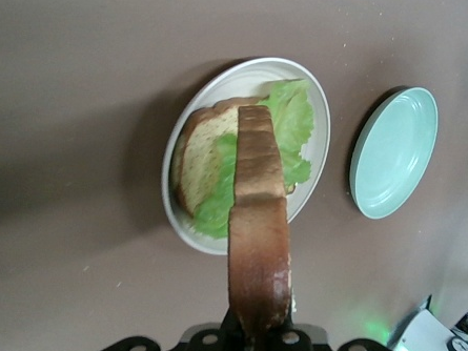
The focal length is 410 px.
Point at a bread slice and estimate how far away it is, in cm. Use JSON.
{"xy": [196, 159], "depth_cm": 34.9}
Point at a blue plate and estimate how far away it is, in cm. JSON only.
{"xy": [397, 138], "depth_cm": 61.4}
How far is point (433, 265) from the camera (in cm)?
97.5
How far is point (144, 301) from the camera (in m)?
0.39
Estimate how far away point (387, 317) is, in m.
0.88
